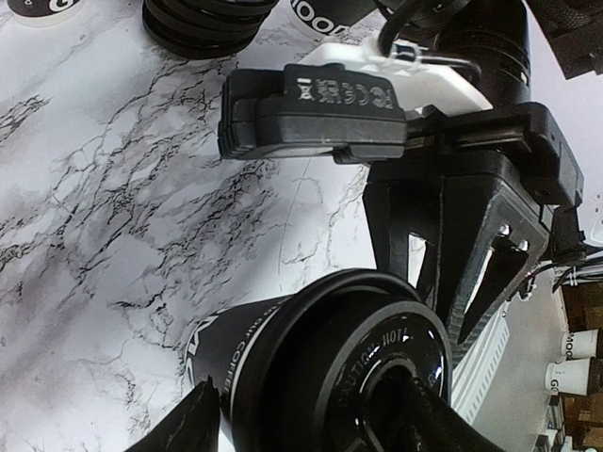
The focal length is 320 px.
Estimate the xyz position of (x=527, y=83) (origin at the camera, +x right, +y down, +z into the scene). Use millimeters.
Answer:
(100, -68, 110)

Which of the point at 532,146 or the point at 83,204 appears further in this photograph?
the point at 83,204

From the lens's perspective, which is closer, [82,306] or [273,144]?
[273,144]

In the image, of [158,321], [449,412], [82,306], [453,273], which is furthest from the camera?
[158,321]

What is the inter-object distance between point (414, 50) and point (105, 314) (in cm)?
18.6

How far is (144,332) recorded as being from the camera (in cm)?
15.8

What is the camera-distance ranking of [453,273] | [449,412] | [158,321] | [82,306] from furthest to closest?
[158,321], [82,306], [453,273], [449,412]

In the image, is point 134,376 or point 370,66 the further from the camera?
point 134,376

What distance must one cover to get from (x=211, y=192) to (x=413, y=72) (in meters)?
0.15

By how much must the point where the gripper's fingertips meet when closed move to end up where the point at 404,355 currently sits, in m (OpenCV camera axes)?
(0.027, -0.017, -0.008)

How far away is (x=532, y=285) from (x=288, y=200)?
50.2 cm

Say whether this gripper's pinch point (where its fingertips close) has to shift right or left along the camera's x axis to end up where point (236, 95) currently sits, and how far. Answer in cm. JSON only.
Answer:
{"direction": "left", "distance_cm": 1.8}

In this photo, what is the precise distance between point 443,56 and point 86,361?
0.699 feet

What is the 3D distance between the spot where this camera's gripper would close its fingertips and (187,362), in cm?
10.5

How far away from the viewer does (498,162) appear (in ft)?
0.29

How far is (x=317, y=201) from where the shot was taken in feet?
0.79

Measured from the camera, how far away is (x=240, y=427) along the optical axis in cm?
7.1

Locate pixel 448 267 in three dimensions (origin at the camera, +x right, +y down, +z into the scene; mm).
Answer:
(49, 12, 104)

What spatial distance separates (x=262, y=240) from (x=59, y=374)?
15.3cm

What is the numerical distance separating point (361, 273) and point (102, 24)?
0.793 ft

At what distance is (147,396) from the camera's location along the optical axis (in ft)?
0.49

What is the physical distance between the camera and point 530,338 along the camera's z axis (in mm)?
459

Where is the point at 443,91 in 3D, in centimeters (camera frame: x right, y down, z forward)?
(4.6, -4.7, 9.3)

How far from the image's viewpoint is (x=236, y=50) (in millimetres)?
195

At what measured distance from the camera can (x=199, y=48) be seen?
0.18 m

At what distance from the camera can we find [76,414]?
4.91 inches

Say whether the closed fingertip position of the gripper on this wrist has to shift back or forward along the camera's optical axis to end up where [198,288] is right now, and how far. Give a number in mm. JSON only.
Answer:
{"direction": "forward", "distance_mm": 87}
